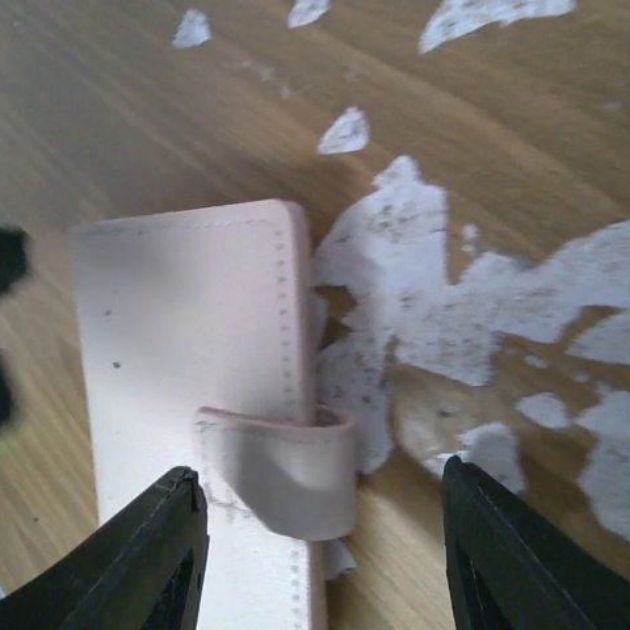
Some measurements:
> The beige card holder at x=196, y=322: left or right of the hand?
left
> How deep is the beige card holder at x=196, y=322 relative to the fingertips, in the gripper's pointing direction? I need it in millimetres. Digits only.
23
> vertical distance from gripper axis to the beige card holder at x=196, y=322 (tool frame)? I need it in millimetres. Digits only. Use signs: + is up.
24
